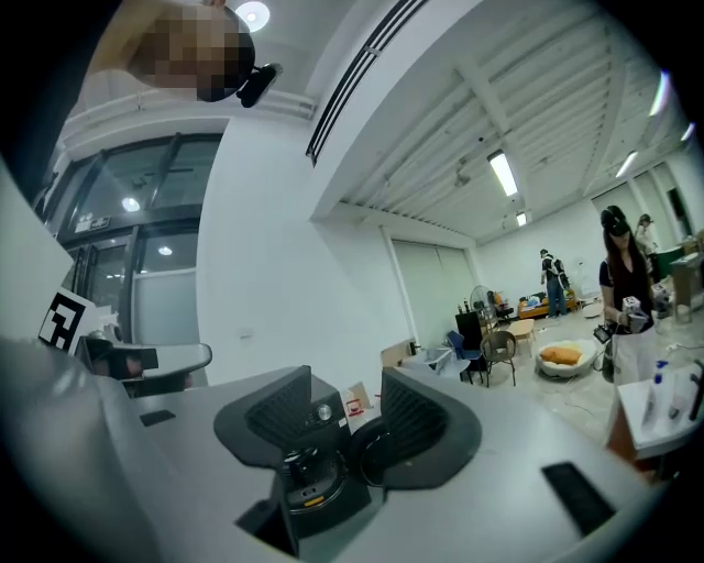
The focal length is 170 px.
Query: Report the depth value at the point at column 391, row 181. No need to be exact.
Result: 1.7 meters
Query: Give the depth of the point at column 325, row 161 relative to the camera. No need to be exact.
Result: 1.3 meters
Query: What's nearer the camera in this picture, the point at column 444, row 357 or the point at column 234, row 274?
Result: the point at column 234, row 274
